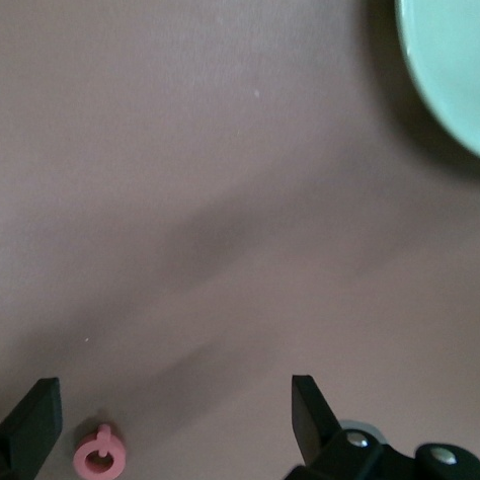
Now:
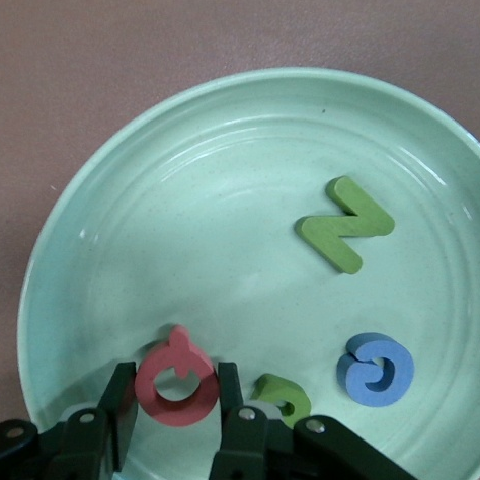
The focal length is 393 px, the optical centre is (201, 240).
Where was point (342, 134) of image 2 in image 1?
out of view
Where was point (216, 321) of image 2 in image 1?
out of view
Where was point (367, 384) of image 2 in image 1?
out of view
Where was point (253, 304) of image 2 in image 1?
out of view
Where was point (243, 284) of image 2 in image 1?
out of view
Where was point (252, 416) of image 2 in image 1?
on the gripper
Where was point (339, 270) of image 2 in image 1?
out of view
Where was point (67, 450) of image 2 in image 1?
on the gripper
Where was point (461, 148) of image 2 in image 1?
out of view
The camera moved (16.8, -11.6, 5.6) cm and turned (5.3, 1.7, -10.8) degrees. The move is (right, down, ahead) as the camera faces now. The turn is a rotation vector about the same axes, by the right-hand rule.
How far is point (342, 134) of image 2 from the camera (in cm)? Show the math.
In image 1: out of view, so can't triangulate
Estimated depth: about 15.1 cm
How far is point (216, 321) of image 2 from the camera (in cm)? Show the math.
In image 1: out of view, so can't triangulate
Estimated depth: about 16.5 cm
